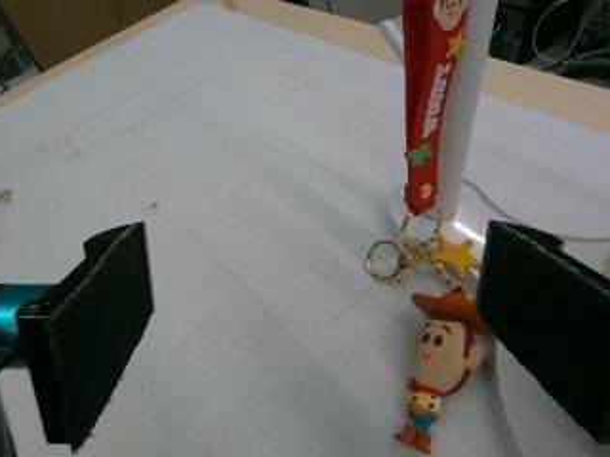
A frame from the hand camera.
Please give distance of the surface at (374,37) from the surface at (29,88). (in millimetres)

Around 434 mm

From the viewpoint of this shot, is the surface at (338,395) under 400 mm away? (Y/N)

Y

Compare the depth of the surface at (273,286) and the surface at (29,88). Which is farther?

The surface at (29,88)

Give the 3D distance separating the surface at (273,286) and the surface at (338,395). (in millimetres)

Around 73 mm

